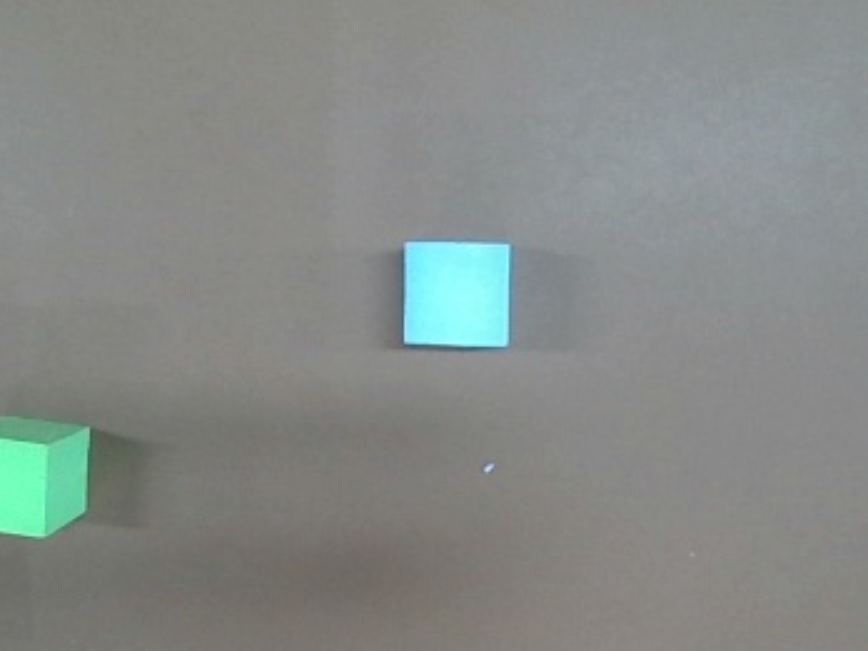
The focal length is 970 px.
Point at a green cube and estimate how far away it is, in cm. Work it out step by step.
Pixel: (18, 482)
Opposite edges: (15, 533), (23, 419)
Span in pixels = √((23 − 15)² + (533 − 419)²) = 114 px
Physical span ≈ 7.4 cm
Depth = focal length × physical span ÷ span in pixels = 970 × 7.4 ÷ 114 = 63.0 cm
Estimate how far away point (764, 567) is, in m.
0.64
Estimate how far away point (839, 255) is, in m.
0.60
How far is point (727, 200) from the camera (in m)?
0.59
